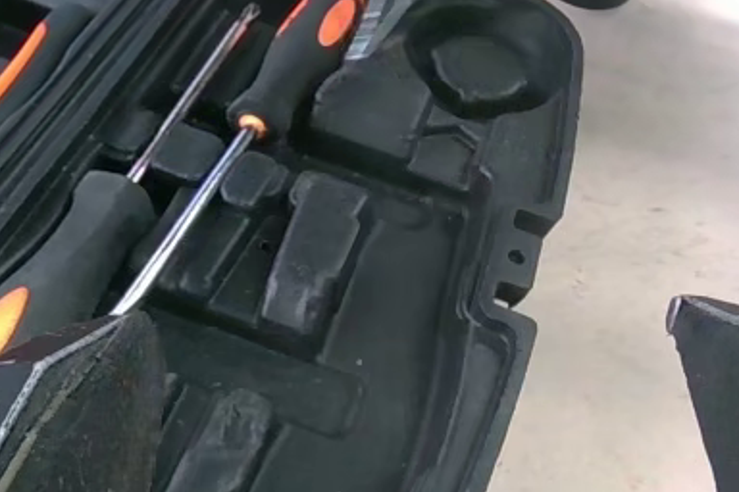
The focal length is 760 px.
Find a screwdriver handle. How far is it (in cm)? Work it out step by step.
Location: (306, 50)
Edges: (273, 41), (327, 74)
Size in pixels = √((327 − 273)² + (74 − 41)²) = 63 px
Physical size ≈ 2.0 cm
Distance = focal length × physical size ÷ size in pixels = 760 × 2.0 ÷ 63 = 24.1 cm
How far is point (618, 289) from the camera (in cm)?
23.5
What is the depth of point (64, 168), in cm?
20.4
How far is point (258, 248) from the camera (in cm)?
20.9
